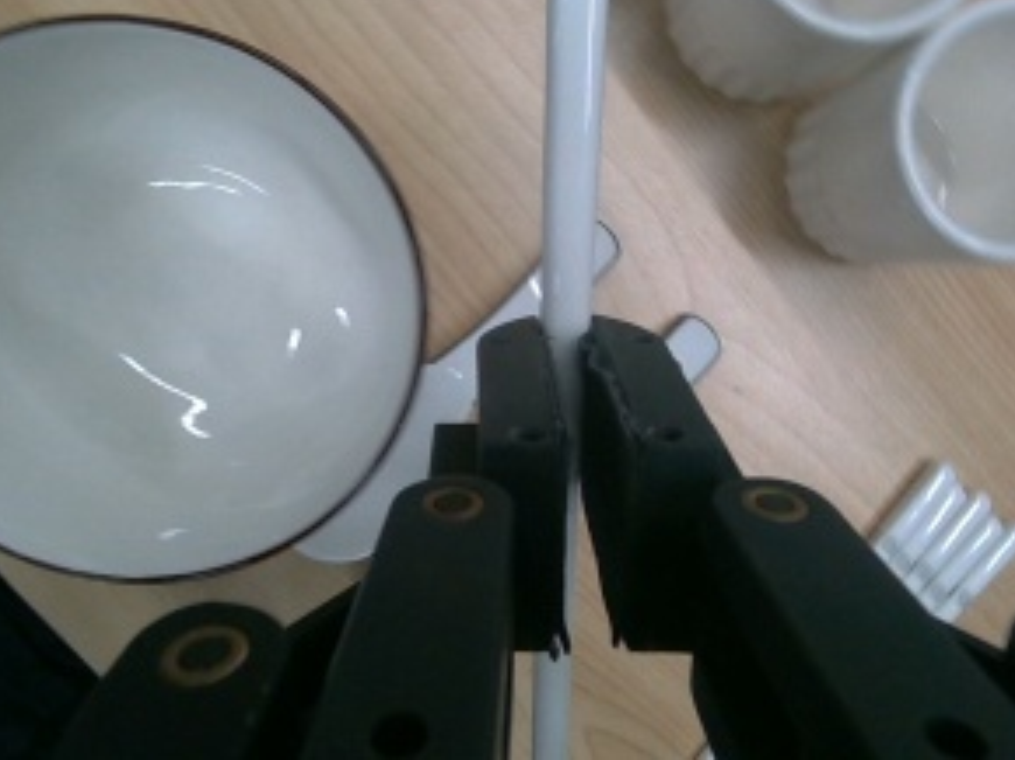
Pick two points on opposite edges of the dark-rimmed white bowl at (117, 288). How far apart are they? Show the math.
Physical size ≈ 11.4 cm
Opposite edges: (120, 19), (120, 579)
Size in pixels = 579 − 19 = 560 px
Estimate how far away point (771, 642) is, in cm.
5.8
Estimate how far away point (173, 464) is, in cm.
19.1
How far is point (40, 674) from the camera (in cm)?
32.3
